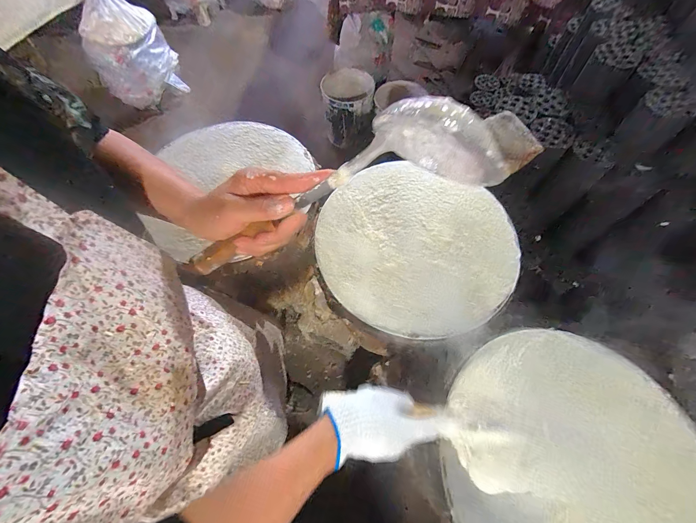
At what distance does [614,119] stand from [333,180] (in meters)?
0.80

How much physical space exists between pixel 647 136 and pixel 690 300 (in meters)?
0.39

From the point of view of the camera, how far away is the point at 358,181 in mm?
660

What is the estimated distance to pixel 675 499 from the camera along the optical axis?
41.4 centimetres

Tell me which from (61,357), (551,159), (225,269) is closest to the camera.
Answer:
(61,357)

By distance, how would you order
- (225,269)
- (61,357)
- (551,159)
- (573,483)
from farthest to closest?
(551,159) > (225,269) > (573,483) > (61,357)

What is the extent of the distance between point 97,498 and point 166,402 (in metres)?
0.07

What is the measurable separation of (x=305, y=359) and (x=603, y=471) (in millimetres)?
1084

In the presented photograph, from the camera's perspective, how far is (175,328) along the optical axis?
0.28 meters

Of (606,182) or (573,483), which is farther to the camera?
(606,182)

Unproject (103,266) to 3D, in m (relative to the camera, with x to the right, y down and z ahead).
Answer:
(-0.193, 0.004, 0.238)

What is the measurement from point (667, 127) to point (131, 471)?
1.01 meters

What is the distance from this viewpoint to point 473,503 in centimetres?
42.7

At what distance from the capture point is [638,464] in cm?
43.1

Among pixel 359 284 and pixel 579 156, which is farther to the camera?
pixel 579 156

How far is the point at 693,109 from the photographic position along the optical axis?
608 millimetres

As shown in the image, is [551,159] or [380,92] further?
[380,92]

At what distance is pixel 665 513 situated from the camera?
407mm

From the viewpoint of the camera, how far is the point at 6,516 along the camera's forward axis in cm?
14.4

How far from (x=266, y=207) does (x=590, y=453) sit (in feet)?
1.81

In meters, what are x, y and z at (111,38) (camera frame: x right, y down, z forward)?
(-1.407, -1.323, 1.789)

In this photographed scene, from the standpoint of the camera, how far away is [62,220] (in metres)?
0.22

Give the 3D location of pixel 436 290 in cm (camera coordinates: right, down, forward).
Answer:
(16.1, 5.2, 54.7)
